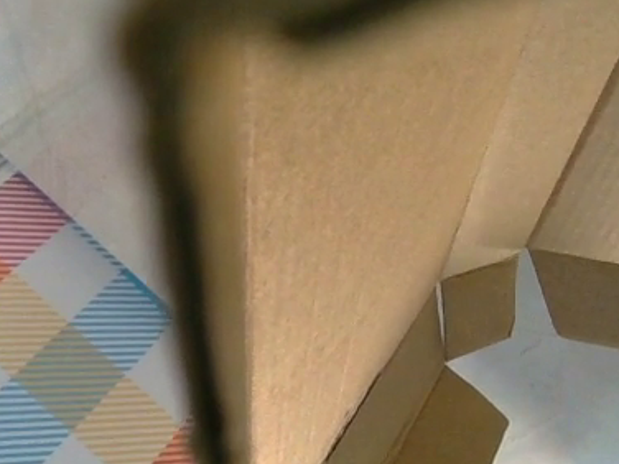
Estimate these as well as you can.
measured distance the surface at (601, 152) to the surface at (134, 270) (cm):
58
viewer distance to the surface at (586, 176) (cm):
18
the surface at (601, 152) z-depth (cm):
17
camera depth of the surface at (134, 270) (cm):
68
